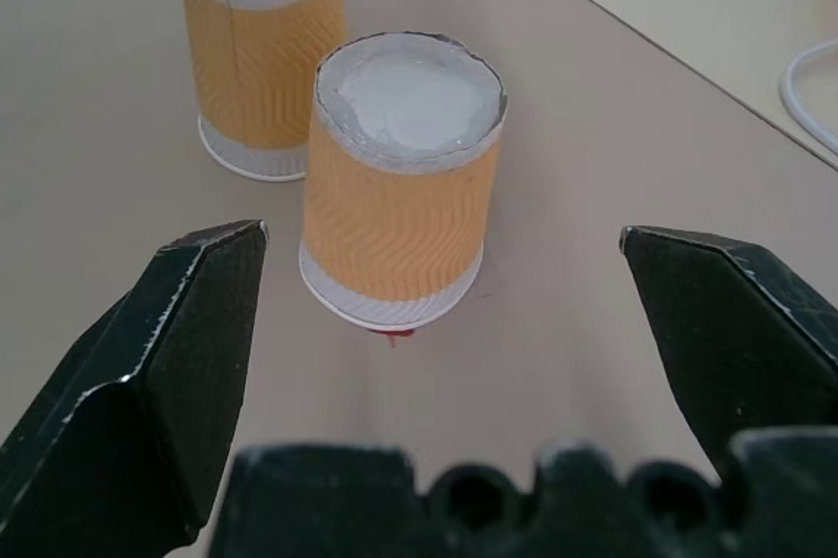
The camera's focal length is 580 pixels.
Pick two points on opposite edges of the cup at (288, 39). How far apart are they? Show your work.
Physical size ≈ 5.8 cm
Opposite edges: (191, 51), (345, 32)
Size in pixels = sqrt((345 - 191)^2 + (51 - 32)^2) = 155 px
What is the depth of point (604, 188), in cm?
26.3
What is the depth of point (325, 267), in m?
0.20
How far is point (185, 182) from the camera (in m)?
0.24
